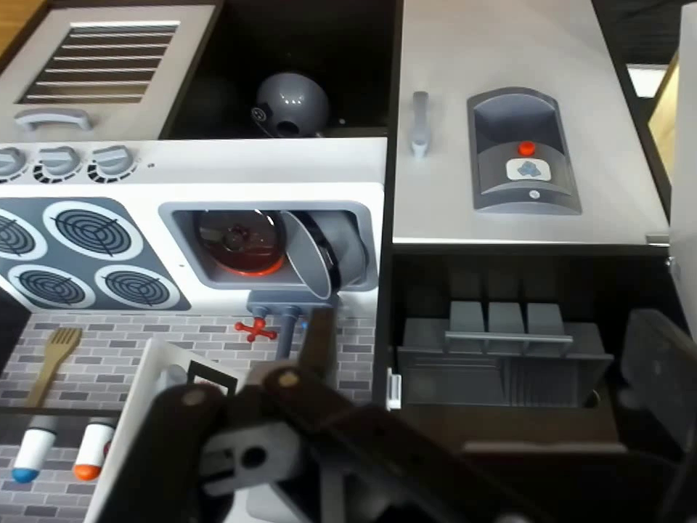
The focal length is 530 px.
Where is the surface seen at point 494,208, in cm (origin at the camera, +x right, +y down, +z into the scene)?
(14.9, -5.5, 53.8)

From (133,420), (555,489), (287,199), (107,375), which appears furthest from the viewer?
(107,375)

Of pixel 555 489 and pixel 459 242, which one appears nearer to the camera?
pixel 555 489

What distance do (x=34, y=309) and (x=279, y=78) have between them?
1.833ft

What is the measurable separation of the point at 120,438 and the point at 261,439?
0.346 metres

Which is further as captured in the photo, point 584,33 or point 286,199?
point 584,33

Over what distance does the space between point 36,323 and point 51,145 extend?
1.079 ft

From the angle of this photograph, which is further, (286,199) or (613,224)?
(286,199)

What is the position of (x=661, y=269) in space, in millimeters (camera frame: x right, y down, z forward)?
(304, 7, 500)

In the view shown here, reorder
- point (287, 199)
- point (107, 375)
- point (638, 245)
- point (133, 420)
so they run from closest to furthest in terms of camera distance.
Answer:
point (133, 420), point (638, 245), point (287, 199), point (107, 375)

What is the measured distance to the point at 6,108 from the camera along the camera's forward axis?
0.765 meters

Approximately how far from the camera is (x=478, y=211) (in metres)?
0.545

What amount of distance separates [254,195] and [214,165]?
0.224ft

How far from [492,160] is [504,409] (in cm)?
34.3

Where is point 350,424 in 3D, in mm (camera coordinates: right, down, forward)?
(0, 29, 93)

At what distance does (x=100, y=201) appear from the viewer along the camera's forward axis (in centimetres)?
65.1

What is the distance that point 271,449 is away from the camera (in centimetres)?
11.6

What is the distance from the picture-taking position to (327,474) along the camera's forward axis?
0.097 m

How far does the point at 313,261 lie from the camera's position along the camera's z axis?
0.661 meters

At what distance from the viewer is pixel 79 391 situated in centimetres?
79.5

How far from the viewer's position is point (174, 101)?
74.2 centimetres

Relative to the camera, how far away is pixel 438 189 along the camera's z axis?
1.867 ft

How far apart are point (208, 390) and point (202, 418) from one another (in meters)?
0.010
